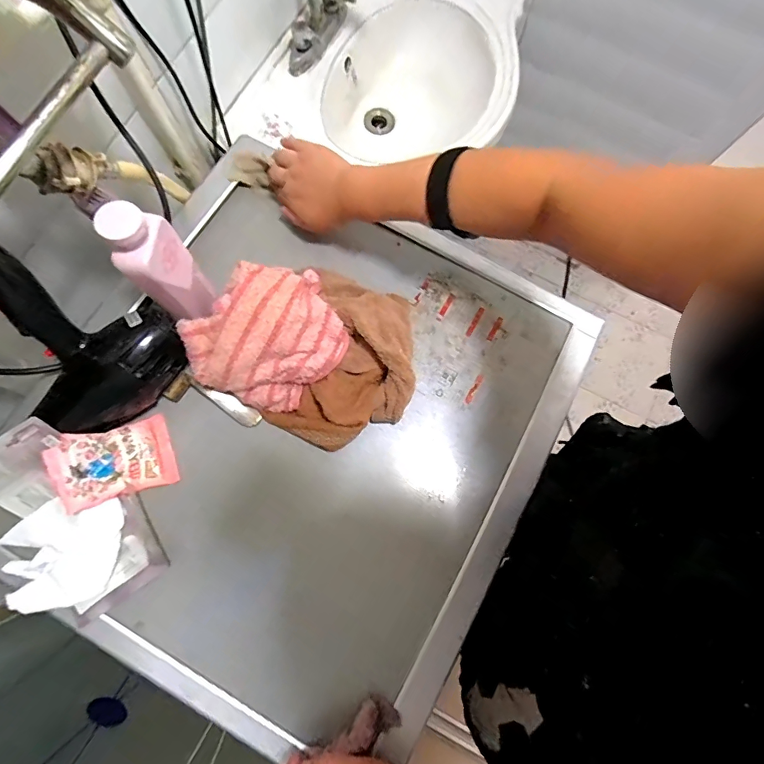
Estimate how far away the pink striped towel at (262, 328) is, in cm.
46.6
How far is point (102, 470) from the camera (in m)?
0.444
